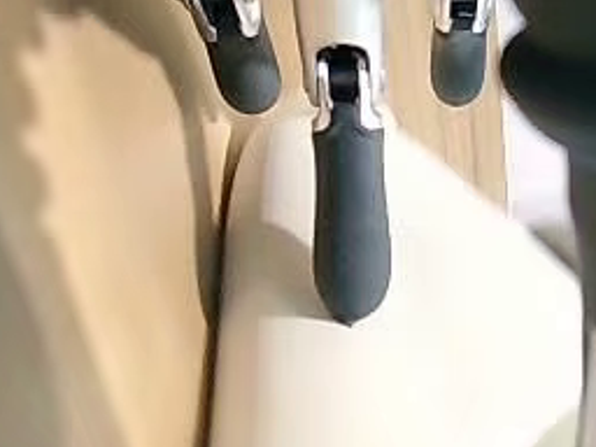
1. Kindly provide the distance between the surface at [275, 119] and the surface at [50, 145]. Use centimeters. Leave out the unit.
9.2
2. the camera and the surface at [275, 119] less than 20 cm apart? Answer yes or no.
Yes
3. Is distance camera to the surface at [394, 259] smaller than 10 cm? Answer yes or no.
No
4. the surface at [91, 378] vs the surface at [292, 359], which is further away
surface at [292, 359]
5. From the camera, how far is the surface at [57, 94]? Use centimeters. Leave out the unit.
8.0
